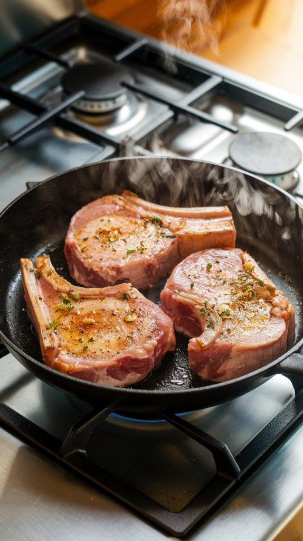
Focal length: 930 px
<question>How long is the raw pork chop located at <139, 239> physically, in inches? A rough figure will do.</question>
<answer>7 in</answer>
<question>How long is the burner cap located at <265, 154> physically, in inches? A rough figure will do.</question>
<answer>3 in</answer>
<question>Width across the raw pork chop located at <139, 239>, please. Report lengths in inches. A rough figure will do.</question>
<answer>4 in</answer>
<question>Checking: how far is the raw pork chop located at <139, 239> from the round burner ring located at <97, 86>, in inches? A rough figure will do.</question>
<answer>10 in</answer>
